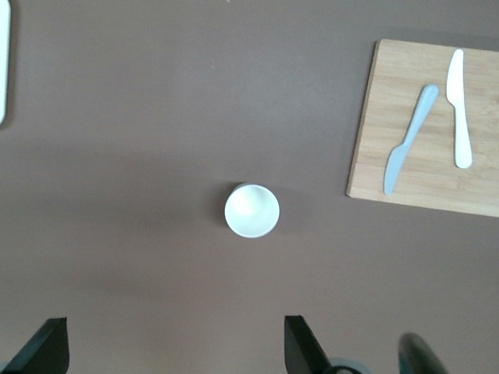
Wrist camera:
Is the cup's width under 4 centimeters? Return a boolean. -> false
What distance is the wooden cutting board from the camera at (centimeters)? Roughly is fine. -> 57 centimeters
